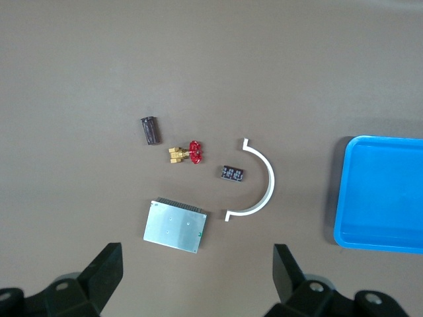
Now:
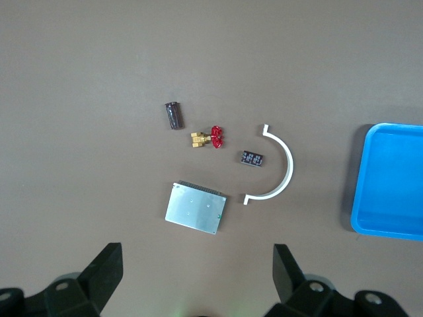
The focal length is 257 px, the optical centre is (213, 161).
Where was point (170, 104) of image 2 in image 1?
[146, 119]
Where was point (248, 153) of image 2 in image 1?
[228, 168]
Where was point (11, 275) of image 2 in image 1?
out of view
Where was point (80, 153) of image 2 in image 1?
[51, 171]
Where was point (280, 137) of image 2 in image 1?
[260, 151]
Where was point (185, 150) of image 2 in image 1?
[163, 166]
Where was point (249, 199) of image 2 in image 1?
[230, 216]
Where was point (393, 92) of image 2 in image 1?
[371, 104]
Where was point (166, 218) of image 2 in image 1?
[145, 238]
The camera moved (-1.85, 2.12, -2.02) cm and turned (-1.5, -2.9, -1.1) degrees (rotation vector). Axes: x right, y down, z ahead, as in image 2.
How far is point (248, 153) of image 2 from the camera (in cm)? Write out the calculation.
In image 1: (228, 168)
Lens distortion: small
Without the rotation = (228, 168) rotated by (1.5, 2.9, 1.1) degrees = (241, 162)
Disparity in y = 162 - 153 = 9 px, too small to triangulate
Depth by eye ≈ 59.7 cm
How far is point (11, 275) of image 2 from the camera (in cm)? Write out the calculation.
In image 1: out of view, so can't triangulate
Depth by eye ≈ 72.5 cm
